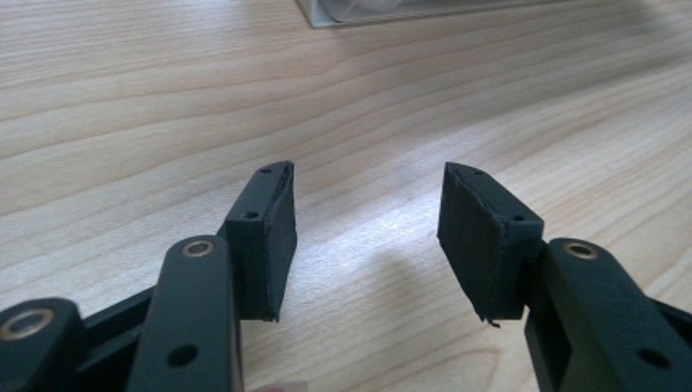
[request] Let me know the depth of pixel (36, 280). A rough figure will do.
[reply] 9 cm.
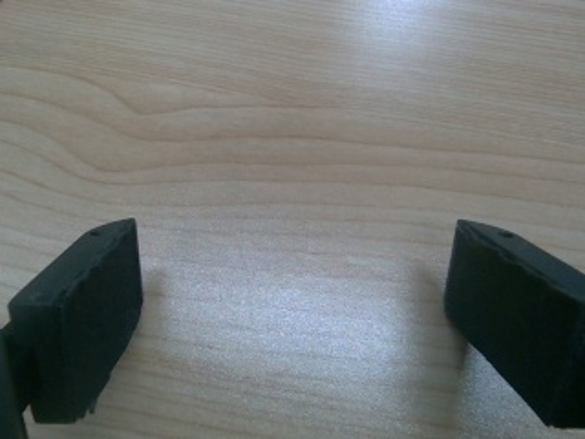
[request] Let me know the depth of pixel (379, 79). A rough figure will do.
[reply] 15 cm.
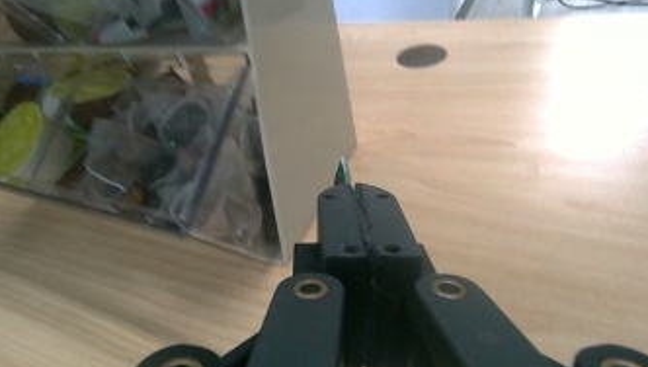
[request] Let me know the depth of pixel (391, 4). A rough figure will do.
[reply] 183 cm.
